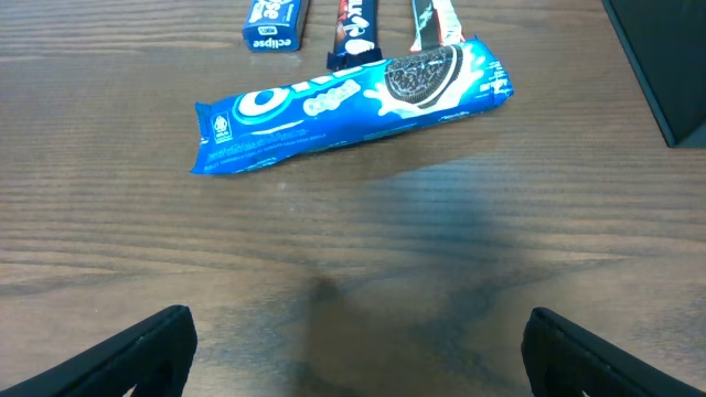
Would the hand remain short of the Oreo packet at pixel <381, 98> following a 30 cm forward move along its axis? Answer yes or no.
no
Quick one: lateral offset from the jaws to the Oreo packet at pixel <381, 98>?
Best guess: 14 mm right.
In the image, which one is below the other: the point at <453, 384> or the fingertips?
The point at <453, 384> appears below the fingertips in the image.
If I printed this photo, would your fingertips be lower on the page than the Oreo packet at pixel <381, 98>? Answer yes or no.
Yes.
